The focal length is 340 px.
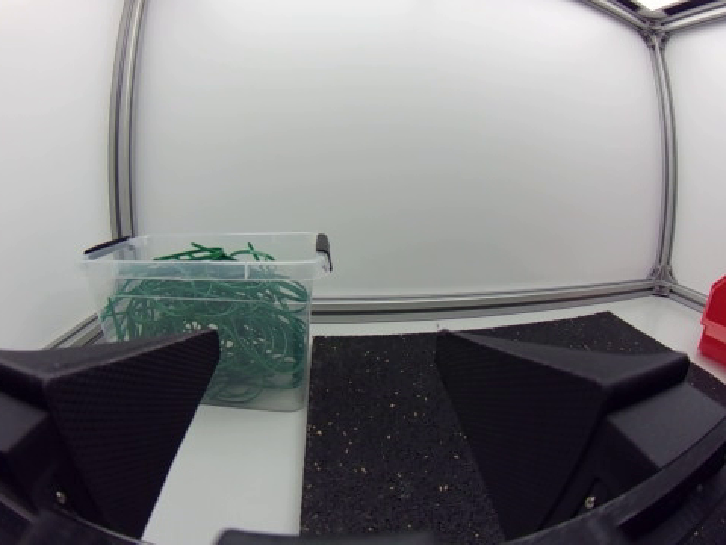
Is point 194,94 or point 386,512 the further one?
point 194,94

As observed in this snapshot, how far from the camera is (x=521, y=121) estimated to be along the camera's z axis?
1.969 feet

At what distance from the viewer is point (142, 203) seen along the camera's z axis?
55.8cm

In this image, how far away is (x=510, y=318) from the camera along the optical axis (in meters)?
0.63

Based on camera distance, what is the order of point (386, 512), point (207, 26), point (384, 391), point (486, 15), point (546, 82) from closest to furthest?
point (386, 512) → point (384, 391) → point (207, 26) → point (486, 15) → point (546, 82)

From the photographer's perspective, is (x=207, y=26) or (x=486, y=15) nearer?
(x=207, y=26)

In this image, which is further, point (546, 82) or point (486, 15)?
point (546, 82)

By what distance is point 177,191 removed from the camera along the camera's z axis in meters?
0.56

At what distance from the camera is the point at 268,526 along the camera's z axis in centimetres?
20.3

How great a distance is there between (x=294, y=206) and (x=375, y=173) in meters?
0.16

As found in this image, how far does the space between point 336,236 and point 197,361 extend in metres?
0.54

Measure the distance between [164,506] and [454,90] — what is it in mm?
735

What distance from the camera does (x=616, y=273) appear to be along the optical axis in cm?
72.7

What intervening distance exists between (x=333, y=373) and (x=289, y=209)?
0.31 m

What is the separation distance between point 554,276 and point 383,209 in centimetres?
43.0

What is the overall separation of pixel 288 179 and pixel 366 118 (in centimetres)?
17.9

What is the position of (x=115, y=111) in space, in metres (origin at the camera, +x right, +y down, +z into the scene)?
(-0.450, -0.292, 0.458)

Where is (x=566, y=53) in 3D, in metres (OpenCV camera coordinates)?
(0.487, -0.480, 0.566)

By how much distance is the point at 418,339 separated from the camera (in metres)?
0.52

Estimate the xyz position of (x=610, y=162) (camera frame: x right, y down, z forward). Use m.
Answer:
(0.614, -0.248, 0.647)

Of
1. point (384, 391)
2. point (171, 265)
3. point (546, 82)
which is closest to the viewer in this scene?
point (171, 265)

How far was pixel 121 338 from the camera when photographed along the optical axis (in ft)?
1.01

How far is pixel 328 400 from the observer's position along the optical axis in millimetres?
365
